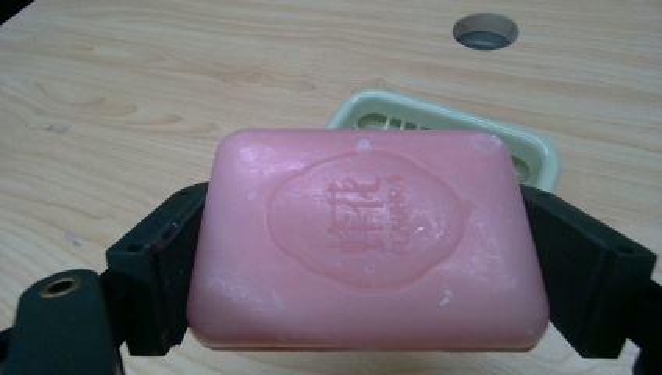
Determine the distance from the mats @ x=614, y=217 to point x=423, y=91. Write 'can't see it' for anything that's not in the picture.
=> can't see it
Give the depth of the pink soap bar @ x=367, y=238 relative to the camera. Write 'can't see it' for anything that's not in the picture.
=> 7.3 centimeters.
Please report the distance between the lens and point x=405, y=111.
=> 20.1 centimeters.
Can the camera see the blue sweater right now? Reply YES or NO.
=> NO.
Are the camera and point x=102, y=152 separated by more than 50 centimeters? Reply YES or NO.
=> NO.
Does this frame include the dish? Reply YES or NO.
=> YES.
